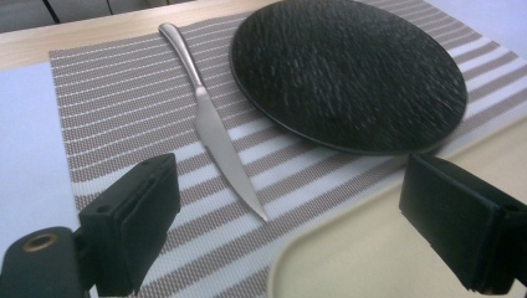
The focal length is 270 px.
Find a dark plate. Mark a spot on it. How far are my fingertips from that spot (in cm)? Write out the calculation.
Where the fingertips would meet: pixel (288, 164), depth: about 11.2 cm
Dark plate: pixel (343, 71), depth: about 24.9 cm
Forward = object depth - fingertip depth = 24.9 - 11.2 = 13.7 cm
Right of the fingertips: about 6.5 cm
Down from the fingertips: about -7.8 cm
Straight-line distance = sqrt(forward^2 + right^2 + down^2) = sqrt(13.7^2 + 6.5^2 + (-7.8)^2) = 17.1 cm
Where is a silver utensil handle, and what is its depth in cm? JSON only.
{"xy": [169, 30], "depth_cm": 27.0}
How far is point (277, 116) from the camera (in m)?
0.193
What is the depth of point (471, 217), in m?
0.068
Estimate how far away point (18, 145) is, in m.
0.184
